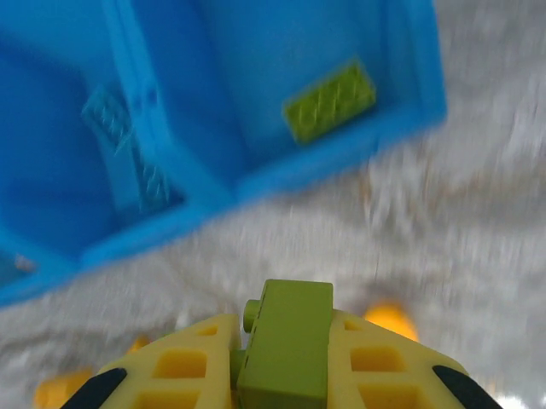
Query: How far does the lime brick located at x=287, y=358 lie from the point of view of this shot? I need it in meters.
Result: 0.072 meters
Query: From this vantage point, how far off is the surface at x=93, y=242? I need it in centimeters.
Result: 29.2 centimeters
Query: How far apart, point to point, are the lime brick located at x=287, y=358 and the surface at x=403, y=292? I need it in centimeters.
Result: 19.3 centimeters
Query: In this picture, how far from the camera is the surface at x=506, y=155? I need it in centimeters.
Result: 22.3 centimeters
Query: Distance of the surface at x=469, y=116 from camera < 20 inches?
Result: yes
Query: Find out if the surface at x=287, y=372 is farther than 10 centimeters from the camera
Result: no
